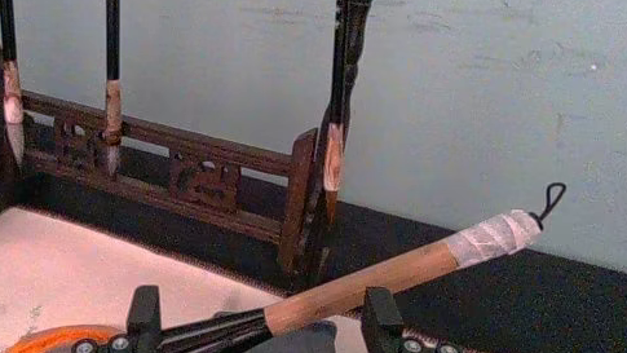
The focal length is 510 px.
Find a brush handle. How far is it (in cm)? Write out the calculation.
Pixel: (504, 234)
Edges: (268, 327), (536, 221)
Size in pixels = √((536 - 268)² + (327 - 221)²) = 288 px
True size ≈ 11.6 cm
Depth = focal length · true size / size in pixels = 510 · 11.6 / 288 = 20.5 cm
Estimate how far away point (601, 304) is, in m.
0.36
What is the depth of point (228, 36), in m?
0.46
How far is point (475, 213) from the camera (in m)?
0.43
